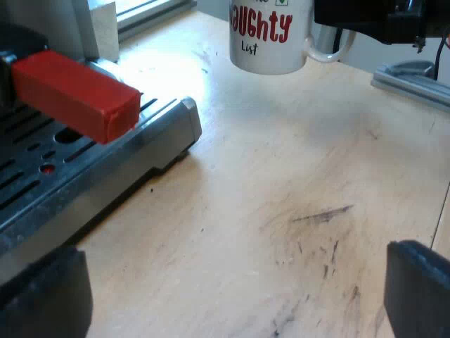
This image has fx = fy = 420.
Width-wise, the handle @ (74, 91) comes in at 2.4 cm.
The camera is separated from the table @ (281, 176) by 43.1 cm.
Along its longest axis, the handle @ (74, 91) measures 4.9 cm.
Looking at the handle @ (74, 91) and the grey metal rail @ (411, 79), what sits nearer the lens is the handle.
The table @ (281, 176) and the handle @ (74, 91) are 29.9 cm apart.
